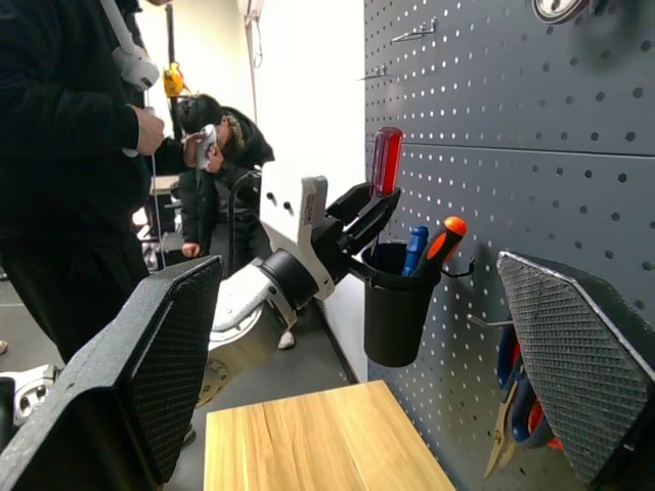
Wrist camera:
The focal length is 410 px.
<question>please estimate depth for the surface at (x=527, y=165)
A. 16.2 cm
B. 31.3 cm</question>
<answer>B</answer>
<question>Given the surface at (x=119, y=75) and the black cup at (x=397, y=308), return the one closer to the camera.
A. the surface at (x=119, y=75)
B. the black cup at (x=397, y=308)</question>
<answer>B</answer>
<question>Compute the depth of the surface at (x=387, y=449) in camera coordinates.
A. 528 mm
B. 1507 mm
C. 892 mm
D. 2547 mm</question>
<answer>A</answer>
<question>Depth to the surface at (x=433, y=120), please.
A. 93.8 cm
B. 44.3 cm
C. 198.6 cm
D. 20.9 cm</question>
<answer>B</answer>
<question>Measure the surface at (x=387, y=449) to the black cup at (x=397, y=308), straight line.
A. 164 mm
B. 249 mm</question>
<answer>B</answer>
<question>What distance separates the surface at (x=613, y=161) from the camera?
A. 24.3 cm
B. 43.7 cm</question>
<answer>A</answer>
